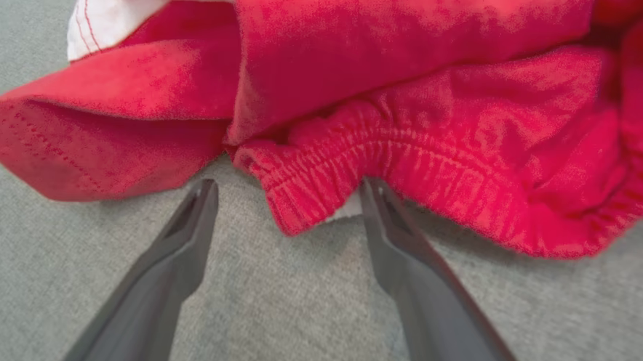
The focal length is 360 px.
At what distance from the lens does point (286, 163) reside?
4.37 inches

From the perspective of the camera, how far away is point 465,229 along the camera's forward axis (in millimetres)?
121

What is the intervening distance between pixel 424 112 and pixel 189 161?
0.286ft

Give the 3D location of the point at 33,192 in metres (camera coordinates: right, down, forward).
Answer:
(-0.136, 0.006, 0.154)

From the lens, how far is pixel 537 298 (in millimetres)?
109

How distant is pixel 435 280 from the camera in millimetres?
76

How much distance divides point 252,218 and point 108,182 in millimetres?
56

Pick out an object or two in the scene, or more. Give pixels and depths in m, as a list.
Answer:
- elastic waistband (393, 155): 0.113 m
- leg hem (87, 155): 0.116 m

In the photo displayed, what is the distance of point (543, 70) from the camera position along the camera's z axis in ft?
0.37

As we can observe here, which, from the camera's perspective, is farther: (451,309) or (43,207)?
(43,207)

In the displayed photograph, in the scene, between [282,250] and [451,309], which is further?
[282,250]

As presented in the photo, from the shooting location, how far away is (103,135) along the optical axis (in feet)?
0.38

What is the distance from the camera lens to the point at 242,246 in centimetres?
12.7

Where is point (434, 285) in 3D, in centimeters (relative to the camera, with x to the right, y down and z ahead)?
(2.2, 2.1, 7.6)

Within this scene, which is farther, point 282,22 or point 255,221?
point 255,221

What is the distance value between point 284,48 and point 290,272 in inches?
2.84

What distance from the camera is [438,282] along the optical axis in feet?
0.25
